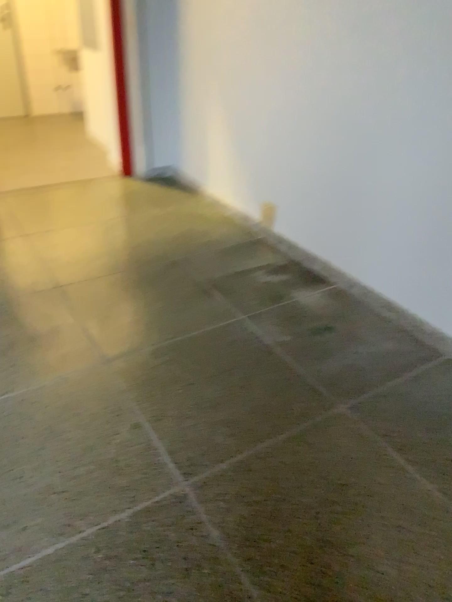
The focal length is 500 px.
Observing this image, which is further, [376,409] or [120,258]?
[120,258]

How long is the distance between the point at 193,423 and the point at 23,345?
86cm

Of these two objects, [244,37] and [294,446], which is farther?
[244,37]

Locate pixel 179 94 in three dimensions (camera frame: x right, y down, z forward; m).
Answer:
(-0.34, -1.48, 3.67)

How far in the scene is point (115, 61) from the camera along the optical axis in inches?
143

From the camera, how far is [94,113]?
434 cm

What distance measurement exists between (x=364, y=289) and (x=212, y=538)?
1.52 metres

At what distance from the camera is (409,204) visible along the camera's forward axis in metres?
2.17

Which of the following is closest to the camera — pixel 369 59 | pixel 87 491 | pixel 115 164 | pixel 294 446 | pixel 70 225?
pixel 87 491

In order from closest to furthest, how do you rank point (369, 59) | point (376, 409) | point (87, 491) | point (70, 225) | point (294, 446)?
point (87, 491), point (294, 446), point (376, 409), point (369, 59), point (70, 225)

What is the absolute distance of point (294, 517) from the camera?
58.5 inches

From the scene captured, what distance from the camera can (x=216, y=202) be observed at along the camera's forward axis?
356cm

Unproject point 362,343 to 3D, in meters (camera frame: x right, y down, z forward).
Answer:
(0.62, 0.22, 2.25)

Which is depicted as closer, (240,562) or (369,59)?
(240,562)

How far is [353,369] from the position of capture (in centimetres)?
209

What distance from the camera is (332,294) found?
103 inches

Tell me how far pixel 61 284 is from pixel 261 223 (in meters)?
1.29

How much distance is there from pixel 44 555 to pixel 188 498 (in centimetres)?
43

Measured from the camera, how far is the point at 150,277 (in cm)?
270

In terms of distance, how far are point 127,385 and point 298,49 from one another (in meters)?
1.85

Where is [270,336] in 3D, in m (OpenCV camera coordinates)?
(0.21, 0.19, 2.28)

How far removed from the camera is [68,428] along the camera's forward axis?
1762 millimetres

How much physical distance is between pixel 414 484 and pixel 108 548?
96 centimetres
